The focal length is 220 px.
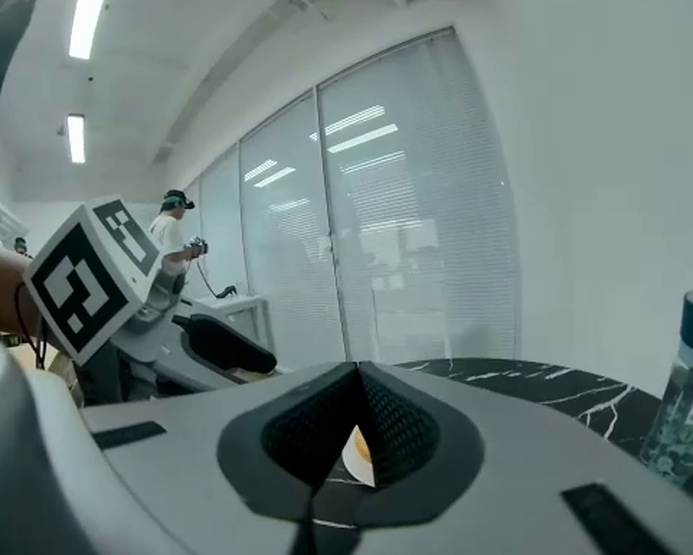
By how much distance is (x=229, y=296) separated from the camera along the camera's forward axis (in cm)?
213.9

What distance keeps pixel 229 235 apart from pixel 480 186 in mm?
2397

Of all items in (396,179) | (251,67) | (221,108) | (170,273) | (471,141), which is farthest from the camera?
(221,108)

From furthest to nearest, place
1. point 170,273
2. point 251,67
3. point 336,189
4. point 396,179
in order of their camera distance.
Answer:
point 251,67 → point 336,189 → point 396,179 → point 170,273

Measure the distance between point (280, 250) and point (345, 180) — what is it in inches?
32.49

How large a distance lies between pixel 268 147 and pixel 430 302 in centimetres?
188.8

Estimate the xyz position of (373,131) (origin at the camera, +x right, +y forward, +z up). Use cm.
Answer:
(16.5, 119.9, 92.6)

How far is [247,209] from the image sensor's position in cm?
203.1

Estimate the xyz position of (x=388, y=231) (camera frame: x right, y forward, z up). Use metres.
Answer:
(0.248, 1.254, 0.273)

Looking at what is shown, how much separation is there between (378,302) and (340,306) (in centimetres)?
47.3

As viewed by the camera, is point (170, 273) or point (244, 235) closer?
point (170, 273)

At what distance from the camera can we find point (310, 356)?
179.8cm

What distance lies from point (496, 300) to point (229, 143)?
288.4cm

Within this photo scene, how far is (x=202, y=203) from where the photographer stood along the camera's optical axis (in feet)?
8.566

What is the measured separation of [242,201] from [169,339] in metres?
2.307

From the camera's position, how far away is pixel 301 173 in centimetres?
157.5

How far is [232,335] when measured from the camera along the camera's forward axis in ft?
0.651

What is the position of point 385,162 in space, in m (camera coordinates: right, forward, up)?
(0.231, 1.191, 0.697)

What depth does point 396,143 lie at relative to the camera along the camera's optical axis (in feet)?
3.710

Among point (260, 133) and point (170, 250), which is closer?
point (170, 250)

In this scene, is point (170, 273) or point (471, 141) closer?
point (170, 273)

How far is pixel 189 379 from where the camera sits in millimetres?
114

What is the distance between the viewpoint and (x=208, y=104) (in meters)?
2.300
